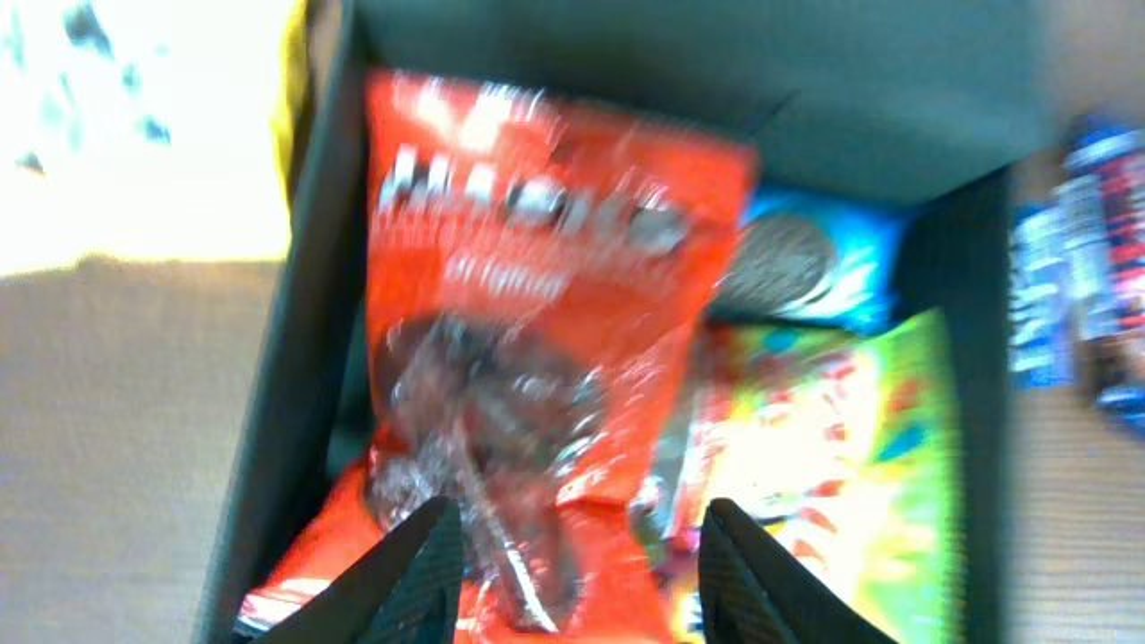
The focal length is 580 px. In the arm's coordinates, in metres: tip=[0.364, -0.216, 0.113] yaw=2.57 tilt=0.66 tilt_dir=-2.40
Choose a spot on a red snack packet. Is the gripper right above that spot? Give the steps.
Red snack packet: at (519, 305)
Where the gripper would land: (535, 497)
Gap right in the picture ≈ -0.004 m
Gap up in the picture ≈ 0.047 m
Picture right, in the arm's axes = (cos(yaw), sin(yaw)) = (cos(2.57), sin(2.57)) = (-0.841, 0.541)
Picture up, in the arm's axes = (-sin(yaw), cos(yaw)) = (-0.541, -0.841)
Move = gap right × picture right + gap up × picture up = -0.004 × (-0.841, 0.541) + 0.047 × (-0.541, -0.841) = (-0.022, -0.042) m
Goal = tip + move = (0.364, -0.216) + (-0.022, -0.042) = (0.342, -0.258) m
Length of the move = √((-0.022)² + (-0.042)²) = 0.047 m
Lined up (within 0.02 m)? 0.047 ≥ 0.02, so no
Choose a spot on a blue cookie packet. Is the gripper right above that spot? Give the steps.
Blue cookie packet: at (805, 269)
Where the gripper would land: (535, 497)
Gap right in the picture ≈ 0.092 m
Gap up in the picture ≈ 0.069 m
Picture right, in the arm's axes = (cos(yaw), sin(yaw)) = (cos(2.57), sin(2.57)) = (-0.841, 0.541)
Picture up, in the arm's axes = (-sin(yaw), cos(yaw)) = (-0.541, -0.841)
Move = gap right × picture right + gap up × picture up = 0.092 × (-0.841, 0.541) + 0.069 × (-0.541, -0.841) = (-0.115, -0.008) m
Goal = tip + move = (0.364, -0.216) + (-0.115, -0.008) = (0.249, -0.224) m
Length of the move = √((-0.115)² + (-0.008)²) = 0.115 m
Lined up (within 0.02 m)? 0.115 ≥ 0.02, so no
